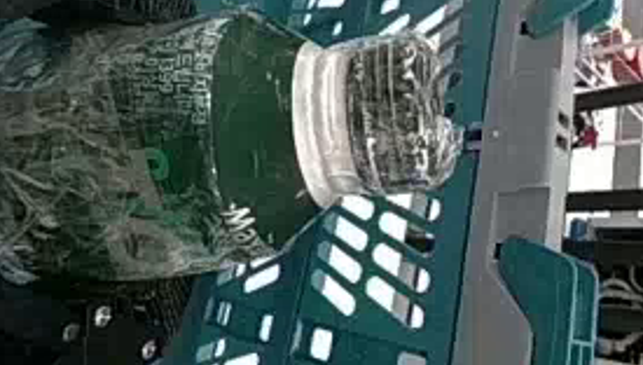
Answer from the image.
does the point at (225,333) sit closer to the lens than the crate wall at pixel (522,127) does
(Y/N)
N
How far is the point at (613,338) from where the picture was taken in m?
Around 1.699m
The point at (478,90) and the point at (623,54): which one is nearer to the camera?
The point at (478,90)
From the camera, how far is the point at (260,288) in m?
Around 0.274m
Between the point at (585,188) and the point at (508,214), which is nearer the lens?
The point at (508,214)
